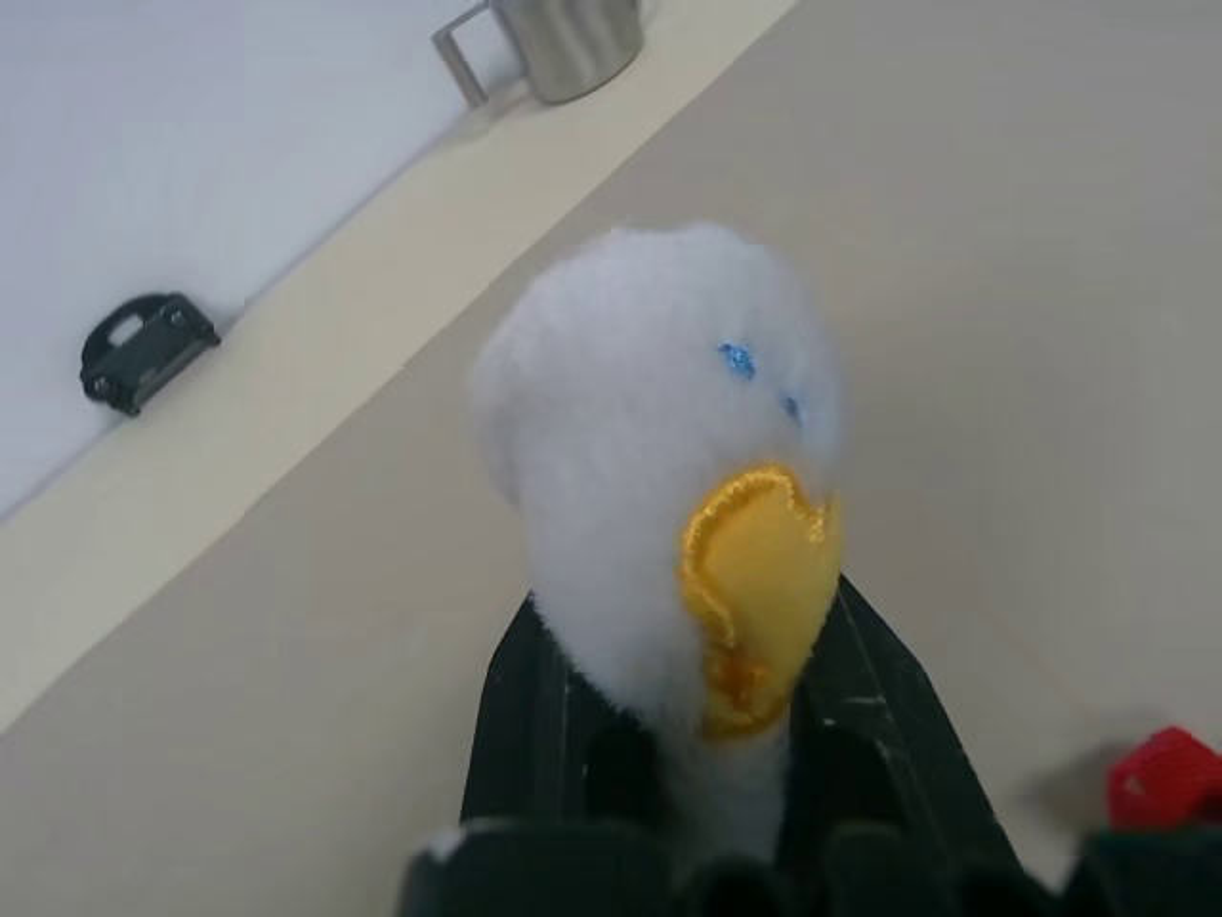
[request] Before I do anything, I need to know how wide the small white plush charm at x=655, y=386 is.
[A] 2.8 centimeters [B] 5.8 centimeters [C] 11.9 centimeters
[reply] A
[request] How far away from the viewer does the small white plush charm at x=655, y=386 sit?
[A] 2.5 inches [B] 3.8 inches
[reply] A
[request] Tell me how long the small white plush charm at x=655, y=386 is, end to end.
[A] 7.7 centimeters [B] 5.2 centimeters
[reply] B
